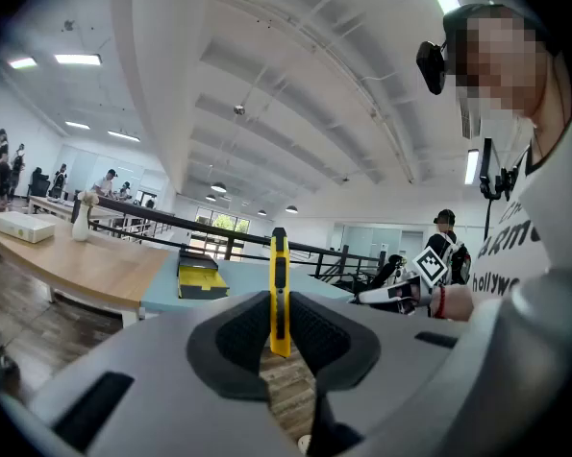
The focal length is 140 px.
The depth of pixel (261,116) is 284 cm.
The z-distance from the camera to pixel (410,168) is 304 cm.
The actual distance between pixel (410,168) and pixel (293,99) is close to 338 cm.
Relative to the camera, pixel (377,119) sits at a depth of 205 cm.
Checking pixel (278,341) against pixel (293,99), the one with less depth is pixel (278,341).
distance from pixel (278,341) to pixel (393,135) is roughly 357 cm
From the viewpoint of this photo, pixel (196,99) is 222 cm away.
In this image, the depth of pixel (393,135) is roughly 220 cm.
